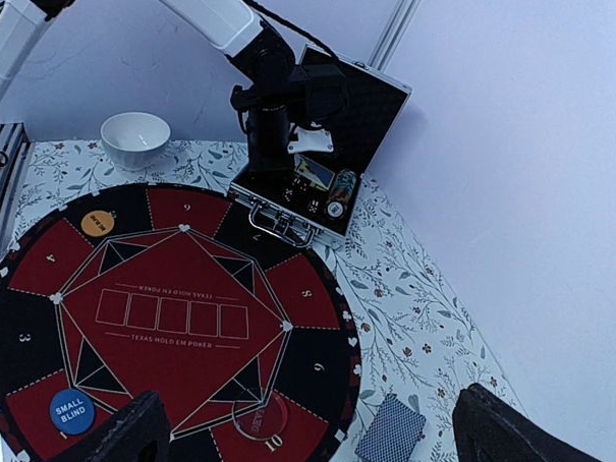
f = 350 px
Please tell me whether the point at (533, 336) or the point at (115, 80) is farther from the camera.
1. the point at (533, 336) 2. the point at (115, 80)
2. the point at (115, 80)
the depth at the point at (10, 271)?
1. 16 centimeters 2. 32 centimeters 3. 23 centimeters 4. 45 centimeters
2. 32 centimeters
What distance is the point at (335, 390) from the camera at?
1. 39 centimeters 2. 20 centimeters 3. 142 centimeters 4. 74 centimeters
1. 39 centimeters
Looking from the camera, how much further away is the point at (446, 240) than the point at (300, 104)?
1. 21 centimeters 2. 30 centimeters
1. 21 centimeters
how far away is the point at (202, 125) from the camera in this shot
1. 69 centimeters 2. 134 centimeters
1. 69 centimeters
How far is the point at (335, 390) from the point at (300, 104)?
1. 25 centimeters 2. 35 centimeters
2. 35 centimeters
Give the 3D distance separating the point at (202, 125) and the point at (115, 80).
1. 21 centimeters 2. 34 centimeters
1. 21 centimeters
